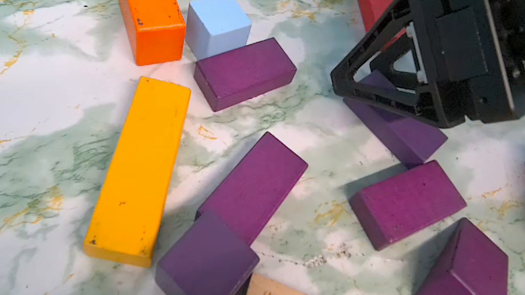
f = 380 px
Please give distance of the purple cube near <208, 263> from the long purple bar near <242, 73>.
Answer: 11.5 cm or so.
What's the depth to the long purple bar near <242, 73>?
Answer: Close to 23.6 cm.
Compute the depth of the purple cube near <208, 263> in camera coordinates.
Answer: About 15.7 cm.
